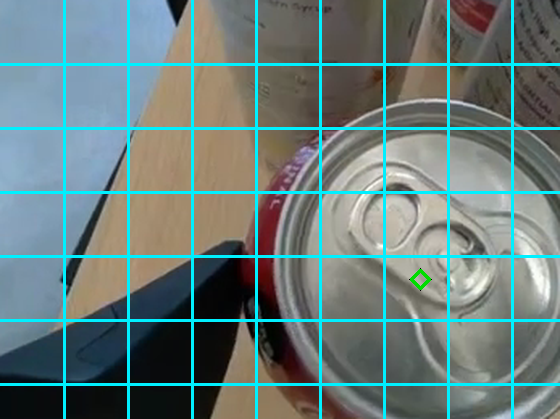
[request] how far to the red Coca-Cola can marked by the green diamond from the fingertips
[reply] Roughly 1.3 inches
